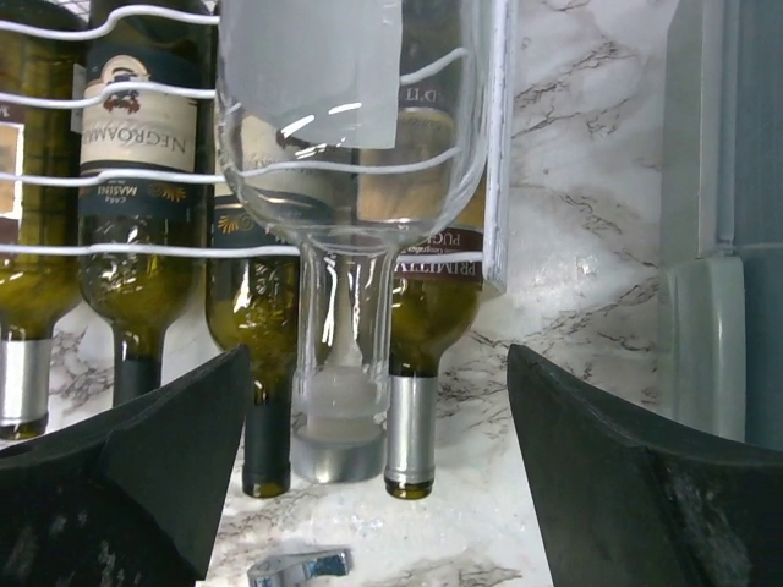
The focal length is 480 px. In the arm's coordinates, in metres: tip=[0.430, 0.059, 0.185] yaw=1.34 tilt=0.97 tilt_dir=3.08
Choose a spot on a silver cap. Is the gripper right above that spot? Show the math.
Silver cap: at (322, 459)
Spot straight below the gripper: (389, 357)
Offset right in the image: about -0.018 m
Offset up in the image: about -0.031 m
Image right, in the arm's axes = (cos(yaw), sin(yaw)) = (cos(1.34), sin(1.34)) = (0.229, 0.973)
Image up, in the arm's axes = (-sin(yaw), cos(yaw)) = (-0.973, 0.229)
Move = offset right * image right + offset up * image up = -0.018 * (0.229, 0.973) + (-0.031) * (-0.973, 0.229) = (0.026, -0.025) m
Target = tip + move = (0.430, 0.059) + (0.026, -0.025) = (0.456, 0.034) m
Distance to move = sqrt(0.026^2 + (-0.025)^2) = 0.036 m
Lined up (within 0.02 m)? 0.036 >= 0.02, so no
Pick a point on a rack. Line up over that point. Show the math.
Rack: at (498, 170)
Spot straight below the gripper: (389, 357)
Offset right in the image: about 0.038 m
Offset up in the image: about 0.063 m
Image right, in the arm's axes = (cos(yaw), sin(yaw)) = (cos(1.34), sin(1.34)) = (0.229, 0.973)
Image up, in the arm's axes = (-sin(yaw), cos(yaw)) = (-0.973, 0.229)
Move = offset right * image right + offset up * image up = 0.038 * (0.229, 0.973) + 0.063 * (-0.973, 0.229) = (-0.053, 0.051) m
Target = tip + move = (0.430, 0.059) + (-0.053, 0.051) = (0.377, 0.110) m
Distance to move = sqrt((-0.053)^2 + 0.051^2) = 0.074 m
Lined up before the move (within 0.02 m)? 0.074 >= 0.02, so no
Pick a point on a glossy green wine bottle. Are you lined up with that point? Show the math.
Glossy green wine bottle: at (436, 299)
Spot straight below the gripper: (389, 357)
Offset right in the image: about 0.003 m
Offset up in the image: about 0.025 m
Image right, in the arm's axes = (cos(yaw), sin(yaw)) = (cos(1.34), sin(1.34)) = (0.229, 0.973)
Image up, in the arm's axes = (-sin(yaw), cos(yaw)) = (-0.973, 0.229)
Move = offset right * image right + offset up * image up = 0.003 * (0.229, 0.973) + 0.025 * (-0.973, 0.229) = (-0.024, 0.009) m
Target = tip + move = (0.430, 0.059) + (-0.024, 0.009) = (0.406, 0.068) m
Distance to move = sqrt((-0.024)^2 + 0.009^2) = 0.026 m
Lined up (within 0.02 m)? 0.026 >= 0.02, so no
